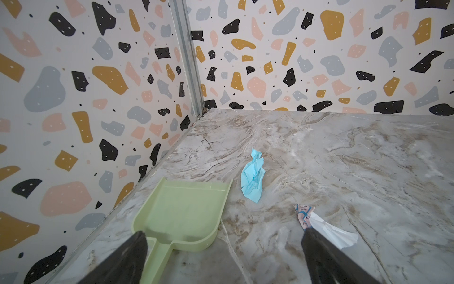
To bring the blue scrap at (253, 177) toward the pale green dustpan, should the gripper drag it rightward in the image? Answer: no
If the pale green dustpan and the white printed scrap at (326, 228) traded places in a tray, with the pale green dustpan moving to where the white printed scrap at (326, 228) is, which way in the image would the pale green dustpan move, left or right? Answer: right
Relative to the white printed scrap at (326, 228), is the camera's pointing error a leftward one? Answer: yes
